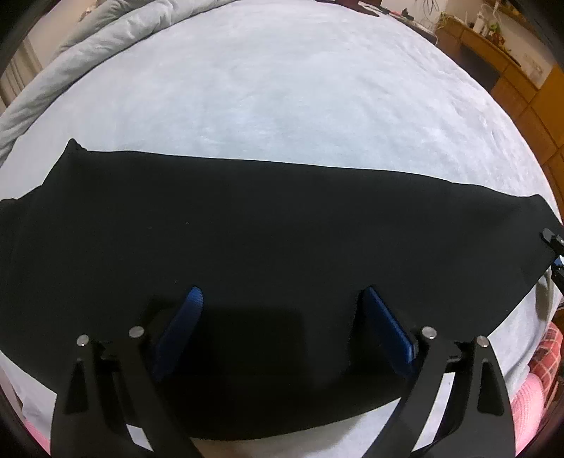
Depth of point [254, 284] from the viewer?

127 mm

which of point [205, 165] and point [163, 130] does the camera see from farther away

point [163, 130]

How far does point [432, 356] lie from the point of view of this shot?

55 mm

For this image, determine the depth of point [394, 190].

167 mm

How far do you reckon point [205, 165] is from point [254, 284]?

96 mm

